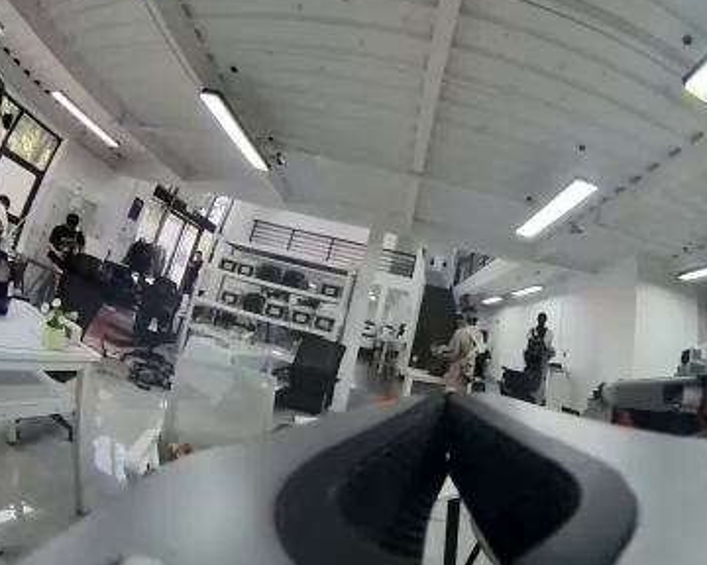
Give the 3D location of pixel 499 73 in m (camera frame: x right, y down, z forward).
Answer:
(0.862, -1.339, 1.426)

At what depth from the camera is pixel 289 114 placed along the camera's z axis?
8.604 feet

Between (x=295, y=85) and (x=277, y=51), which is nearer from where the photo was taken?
(x=277, y=51)

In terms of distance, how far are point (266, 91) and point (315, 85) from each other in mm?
528

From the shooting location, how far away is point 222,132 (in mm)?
3237

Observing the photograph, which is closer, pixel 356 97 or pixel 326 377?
pixel 356 97

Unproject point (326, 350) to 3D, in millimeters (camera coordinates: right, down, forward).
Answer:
(-280, 689, 3067)

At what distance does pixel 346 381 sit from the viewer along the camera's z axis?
158.71 inches

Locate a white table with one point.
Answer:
(8, 342)

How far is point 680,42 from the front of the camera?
0.597m

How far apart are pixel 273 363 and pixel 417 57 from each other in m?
3.262

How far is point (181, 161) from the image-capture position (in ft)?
14.568

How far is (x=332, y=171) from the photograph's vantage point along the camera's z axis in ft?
11.632

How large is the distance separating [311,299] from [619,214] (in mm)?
3719

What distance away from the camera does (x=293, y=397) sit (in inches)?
105.75

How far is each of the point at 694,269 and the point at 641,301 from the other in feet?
2.753

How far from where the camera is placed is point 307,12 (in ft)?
4.800

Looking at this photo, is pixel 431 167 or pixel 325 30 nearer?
pixel 325 30
